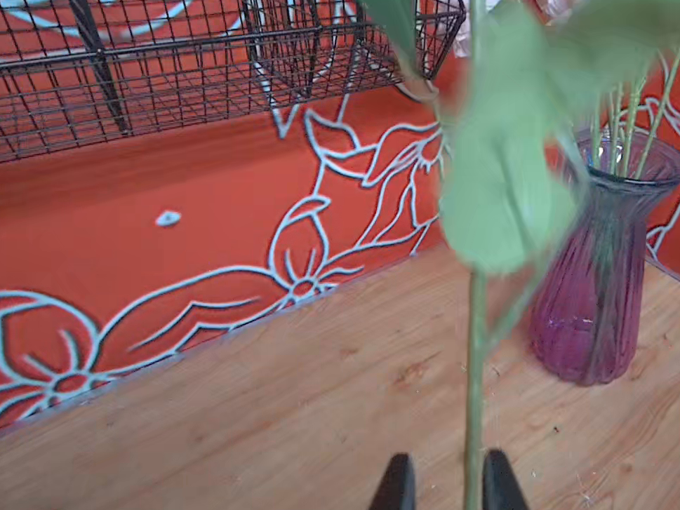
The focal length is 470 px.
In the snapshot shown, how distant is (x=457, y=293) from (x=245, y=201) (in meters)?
0.262

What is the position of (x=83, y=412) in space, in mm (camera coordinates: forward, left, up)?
(503, 220, -129)

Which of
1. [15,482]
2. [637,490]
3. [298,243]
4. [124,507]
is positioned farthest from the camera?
[298,243]

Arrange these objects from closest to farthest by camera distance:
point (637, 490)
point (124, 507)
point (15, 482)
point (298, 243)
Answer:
1. point (637, 490)
2. point (124, 507)
3. point (15, 482)
4. point (298, 243)

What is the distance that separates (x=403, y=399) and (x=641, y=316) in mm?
295

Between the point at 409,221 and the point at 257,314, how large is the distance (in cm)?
21.7

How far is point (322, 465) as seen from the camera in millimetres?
426

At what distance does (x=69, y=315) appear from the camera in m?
0.502

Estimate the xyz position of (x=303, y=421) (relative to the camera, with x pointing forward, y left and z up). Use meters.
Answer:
(0.462, 0.027, -0.139)

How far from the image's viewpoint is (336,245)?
598 millimetres

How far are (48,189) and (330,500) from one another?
32.7 cm

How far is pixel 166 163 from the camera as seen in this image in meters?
0.471

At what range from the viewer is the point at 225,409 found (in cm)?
48.6

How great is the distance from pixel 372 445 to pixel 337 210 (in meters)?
0.251

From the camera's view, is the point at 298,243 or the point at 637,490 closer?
the point at 637,490

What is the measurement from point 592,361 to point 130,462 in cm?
41.3

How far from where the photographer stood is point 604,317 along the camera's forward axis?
401 millimetres

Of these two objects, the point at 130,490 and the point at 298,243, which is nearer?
the point at 130,490

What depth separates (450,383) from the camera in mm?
470

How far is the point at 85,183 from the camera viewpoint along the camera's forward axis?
17.79 inches

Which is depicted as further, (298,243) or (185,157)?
(298,243)

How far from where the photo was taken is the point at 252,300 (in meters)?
0.582

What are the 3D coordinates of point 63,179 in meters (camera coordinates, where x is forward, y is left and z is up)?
(0.444, 0.219, 0.061)
